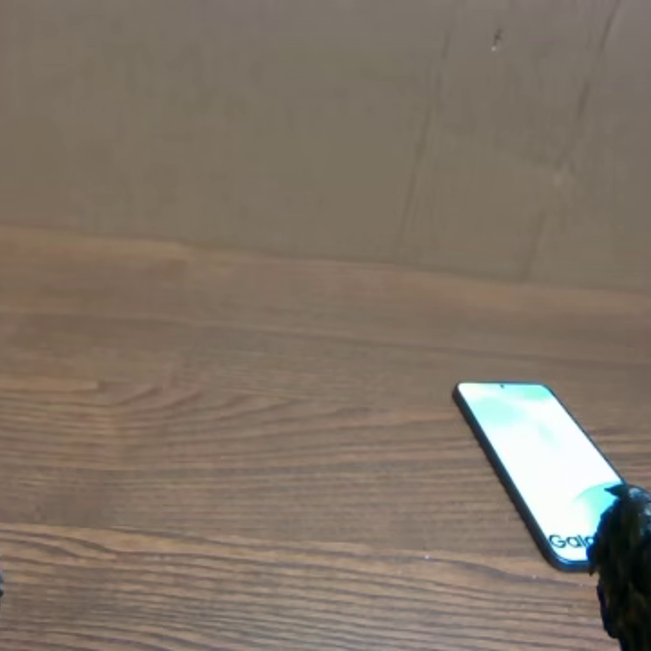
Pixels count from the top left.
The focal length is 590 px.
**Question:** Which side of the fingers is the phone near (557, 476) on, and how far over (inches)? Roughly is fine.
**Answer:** Estimate: 7 in to the right.

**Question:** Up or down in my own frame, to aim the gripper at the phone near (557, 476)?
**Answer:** It's down.

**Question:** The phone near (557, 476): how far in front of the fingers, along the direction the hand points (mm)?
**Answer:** Estimated 210 mm.

